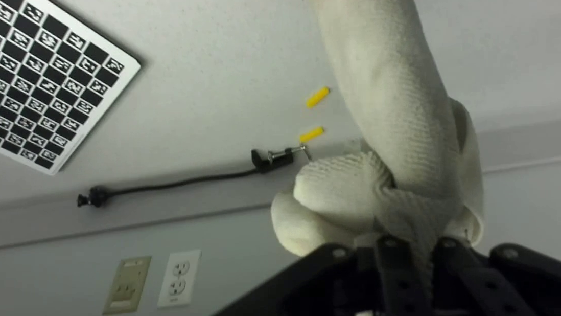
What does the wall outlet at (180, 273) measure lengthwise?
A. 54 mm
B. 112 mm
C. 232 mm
B

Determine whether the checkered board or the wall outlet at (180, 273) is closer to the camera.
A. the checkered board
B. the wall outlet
A

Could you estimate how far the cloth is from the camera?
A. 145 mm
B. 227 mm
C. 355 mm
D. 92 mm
A

